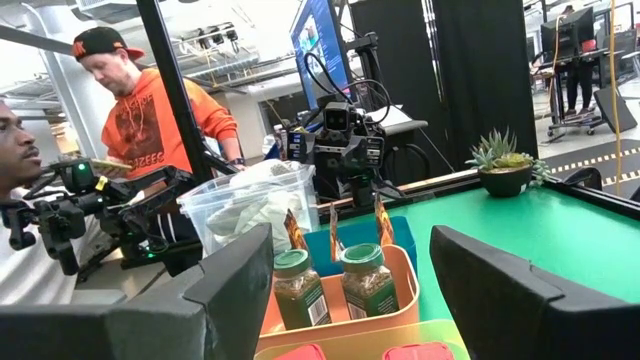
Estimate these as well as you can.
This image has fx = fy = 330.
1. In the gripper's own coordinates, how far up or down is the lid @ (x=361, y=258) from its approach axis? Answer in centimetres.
down by 12.9
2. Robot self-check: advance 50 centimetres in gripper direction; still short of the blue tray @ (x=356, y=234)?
No
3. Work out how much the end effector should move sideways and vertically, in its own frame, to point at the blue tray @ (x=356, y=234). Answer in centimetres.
right by 4.4 and down by 21.7
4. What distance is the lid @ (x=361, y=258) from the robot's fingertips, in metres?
0.224
